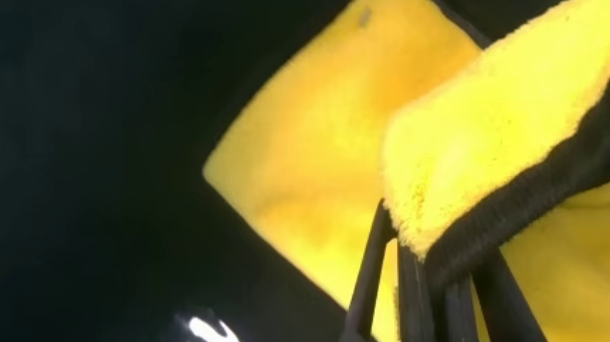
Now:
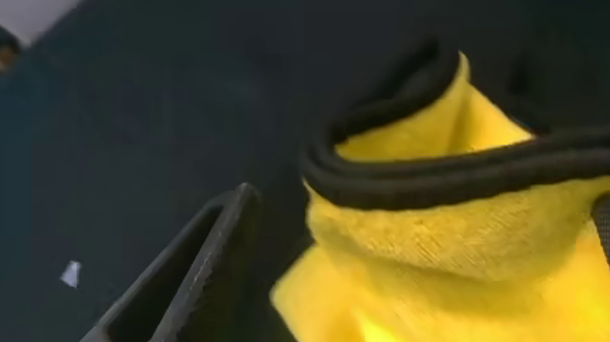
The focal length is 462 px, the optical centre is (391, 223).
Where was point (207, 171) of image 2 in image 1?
[88, 43]
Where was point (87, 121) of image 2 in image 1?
out of view
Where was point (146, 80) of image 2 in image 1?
out of view
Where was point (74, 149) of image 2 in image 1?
out of view
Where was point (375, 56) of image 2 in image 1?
out of view
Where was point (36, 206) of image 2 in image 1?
out of view
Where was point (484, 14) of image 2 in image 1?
out of view
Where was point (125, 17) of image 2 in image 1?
out of view
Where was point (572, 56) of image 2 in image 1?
out of view
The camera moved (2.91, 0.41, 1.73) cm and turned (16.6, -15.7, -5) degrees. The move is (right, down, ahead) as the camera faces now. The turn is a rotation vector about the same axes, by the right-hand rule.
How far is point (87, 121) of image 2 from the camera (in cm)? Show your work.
In image 1: out of view, so can't triangulate
Depth by eye ≈ 32.6 cm
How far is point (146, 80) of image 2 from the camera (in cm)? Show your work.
In image 1: out of view, so can't triangulate
Depth by eye ≈ 32.7 cm
